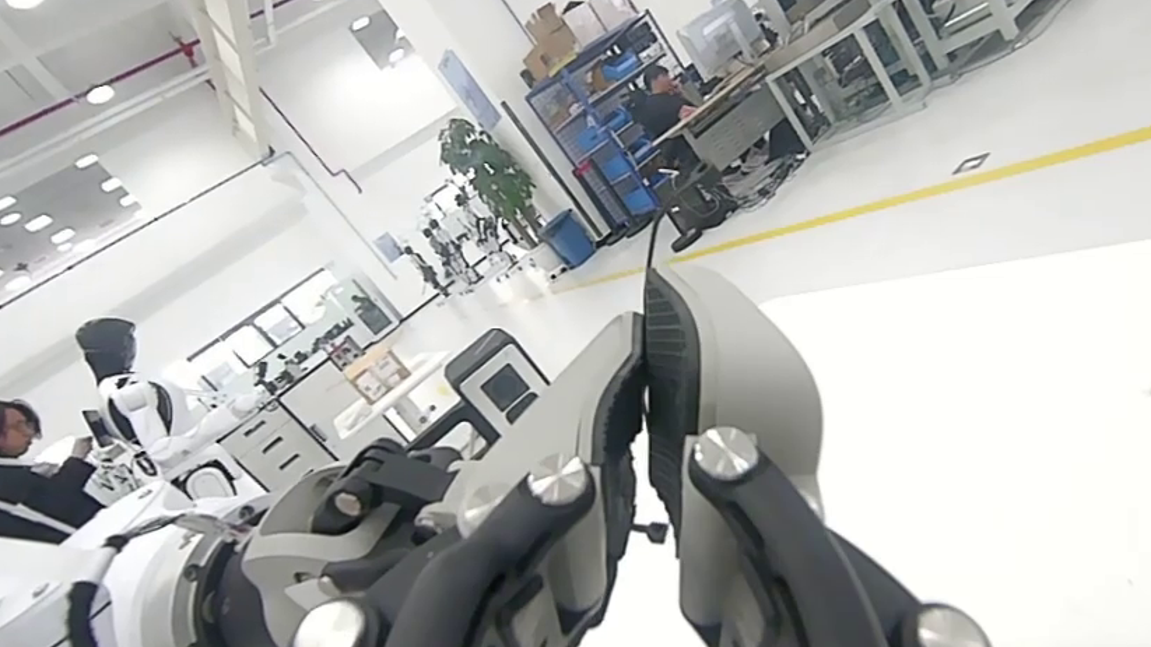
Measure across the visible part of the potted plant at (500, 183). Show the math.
Real span ≈ 119.3 cm
Edges: (448, 126), (536, 222)
Span in the image = √((536 - 448)² + (222 - 126)²) = 130 px
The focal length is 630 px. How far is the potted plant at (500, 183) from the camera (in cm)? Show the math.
Distance = focal length × real span / span in the image = 630 × 119.3 / 130 = 578.1 cm
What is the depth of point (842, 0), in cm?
383.4
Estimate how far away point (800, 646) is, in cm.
6.7
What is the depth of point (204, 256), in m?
6.120
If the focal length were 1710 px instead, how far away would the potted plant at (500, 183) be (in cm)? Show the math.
Distance = focal length × real span / span in the image = 1710 × 119.3 / 130 = 1569.3 cm
